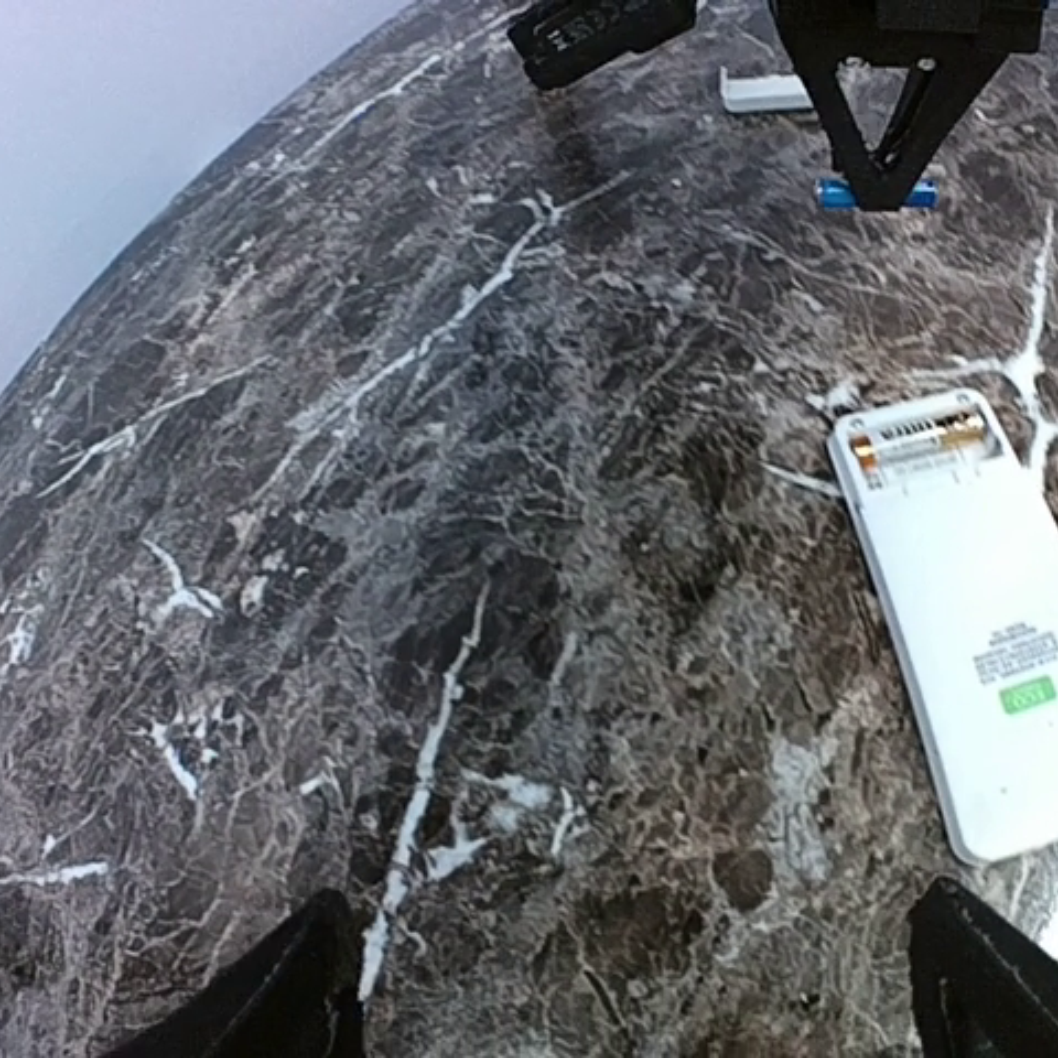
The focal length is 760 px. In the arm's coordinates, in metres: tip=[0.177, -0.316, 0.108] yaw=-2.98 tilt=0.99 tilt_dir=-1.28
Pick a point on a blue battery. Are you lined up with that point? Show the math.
Blue battery: at (832, 192)
Where the gripper would land if it went straight down: (712, 937)
Error right in the picture ≈ 0.062 m
Error up in the picture ≈ 0.213 m
Picture right, in the arm's axes = (cos(yaw), sin(yaw)) = (cos(-2.98), sin(-2.98)) = (-0.987, -0.161)
Picture up, in the arm's axes = (-sin(yaw), cos(yaw)) = (0.161, -0.987)
Move = error right × picture right + error up × picture up = 0.062 × (-0.987, -0.161) + 0.213 × (0.161, -0.987) = (-0.027, -0.220) m
Target = tip + move = (0.177, -0.316) + (-0.027, -0.220) = (0.150, -0.536) m
Distance to move = √((-0.027)² + (-0.220)²) = 0.222 m
Lined up (within 0.02 m)? 0.222 ≥ 0.02, so no
